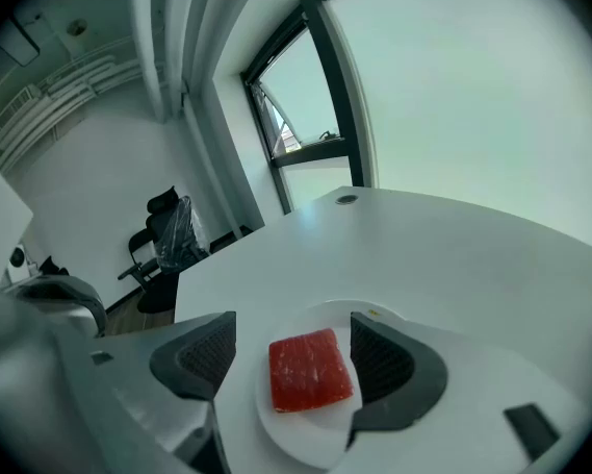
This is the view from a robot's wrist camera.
(1) What's the length of the vector from the spot at pixel x=169, y=297 to the spot at pixel x=316, y=164 in inches? Number only.
Solution: 53.5
(2) Quick one: depth of the spot at pixel x=169, y=297 in inches? Number only.
Solution: 33.1
(3) Find the depth of the spot at pixel x=240, y=347. Measure in inches. Number only.
Solution: 6.1
